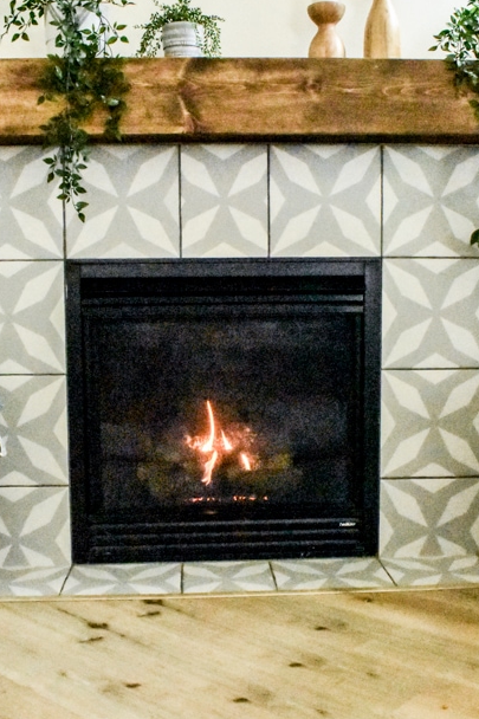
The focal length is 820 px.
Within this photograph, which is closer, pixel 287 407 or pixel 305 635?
pixel 305 635

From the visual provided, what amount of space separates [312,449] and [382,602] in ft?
1.47

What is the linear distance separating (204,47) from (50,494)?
1145 mm

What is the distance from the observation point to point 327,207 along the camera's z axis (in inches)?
79.3

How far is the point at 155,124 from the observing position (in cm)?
185

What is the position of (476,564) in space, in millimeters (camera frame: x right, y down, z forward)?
(586, 509, 2044)

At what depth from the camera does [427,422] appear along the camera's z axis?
6.83 feet

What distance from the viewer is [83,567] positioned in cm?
204

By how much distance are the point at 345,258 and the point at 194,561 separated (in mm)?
848

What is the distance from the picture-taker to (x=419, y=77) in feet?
6.14

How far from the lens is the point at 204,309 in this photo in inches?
80.0

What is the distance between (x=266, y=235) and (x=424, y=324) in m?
0.45

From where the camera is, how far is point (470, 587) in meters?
1.90

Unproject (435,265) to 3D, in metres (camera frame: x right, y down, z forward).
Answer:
(0.49, -0.23, 2.05)

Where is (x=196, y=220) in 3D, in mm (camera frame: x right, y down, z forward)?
(-104, -339, 1993)

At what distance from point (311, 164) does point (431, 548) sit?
1.02 meters

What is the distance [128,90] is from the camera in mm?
1828

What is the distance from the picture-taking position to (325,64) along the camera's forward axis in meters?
1.85

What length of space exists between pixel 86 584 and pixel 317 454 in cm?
66

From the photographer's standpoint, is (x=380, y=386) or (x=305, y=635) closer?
(x=305, y=635)
